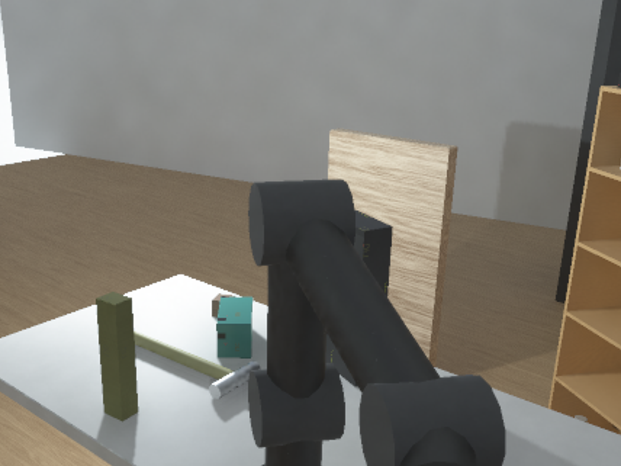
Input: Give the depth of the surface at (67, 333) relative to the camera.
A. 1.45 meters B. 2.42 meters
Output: A.
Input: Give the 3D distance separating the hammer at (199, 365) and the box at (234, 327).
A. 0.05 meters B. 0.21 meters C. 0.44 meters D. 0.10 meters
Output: D.
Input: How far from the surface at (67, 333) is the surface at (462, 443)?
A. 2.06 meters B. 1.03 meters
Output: B.
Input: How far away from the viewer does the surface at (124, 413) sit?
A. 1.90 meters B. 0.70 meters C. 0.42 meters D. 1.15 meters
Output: D.
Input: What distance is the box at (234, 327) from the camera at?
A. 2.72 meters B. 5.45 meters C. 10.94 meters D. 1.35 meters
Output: D.
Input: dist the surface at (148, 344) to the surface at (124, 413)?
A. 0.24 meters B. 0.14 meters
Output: A.
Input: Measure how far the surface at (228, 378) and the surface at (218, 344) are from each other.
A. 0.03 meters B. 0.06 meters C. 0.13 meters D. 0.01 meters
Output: C.
